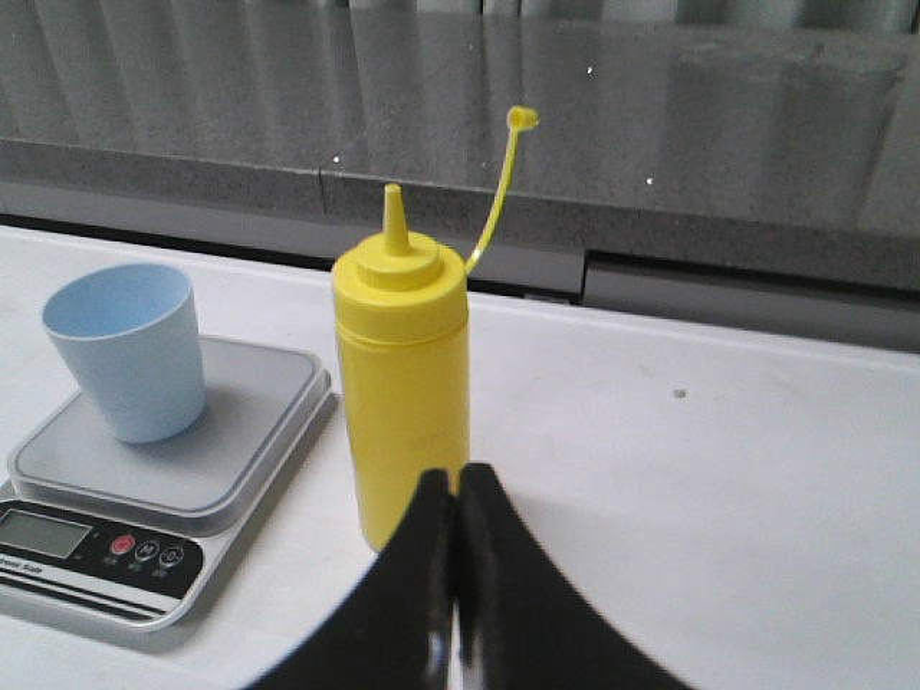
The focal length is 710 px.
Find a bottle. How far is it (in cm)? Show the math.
Pixel: (400, 281)
Opposite edges: (335, 305), (468, 332)
Size in pixels = √((468 - 335)² + (332 - 305)²) = 136 px
True size ≈ 6.2 cm
Depth = focal length · true size / size in pixels = 710 · 6.2 / 136 = 32.4 cm
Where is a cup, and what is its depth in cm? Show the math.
Pixel: (104, 319)
Opposite edges: (112, 267), (135, 441)
Size in pixels = √((135 - 112)² + (441 - 267)²) = 176 px
True size ≈ 10.0 cm
Depth = focal length · true size / size in pixels = 710 · 10.0 / 176 = 40.3 cm
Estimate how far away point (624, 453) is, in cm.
44.8
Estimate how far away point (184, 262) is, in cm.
65.9
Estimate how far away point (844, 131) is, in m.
0.644
